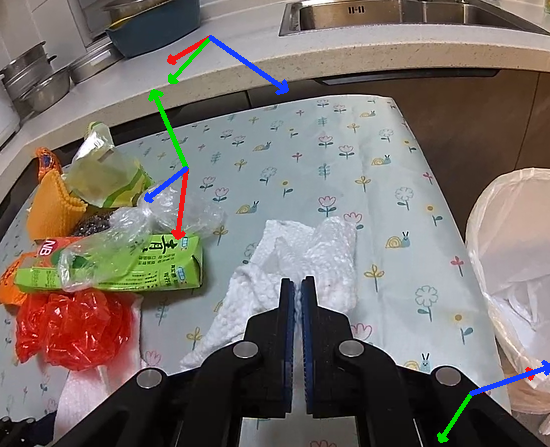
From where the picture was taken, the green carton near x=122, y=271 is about 21 cm away.
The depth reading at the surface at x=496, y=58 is 33 cm.
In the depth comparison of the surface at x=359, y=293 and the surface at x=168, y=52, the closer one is the surface at x=359, y=293.
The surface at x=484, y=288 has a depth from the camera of 19 cm.
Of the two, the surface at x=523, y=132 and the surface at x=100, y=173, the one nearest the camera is the surface at x=100, y=173.
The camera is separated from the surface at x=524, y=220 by 29 cm.
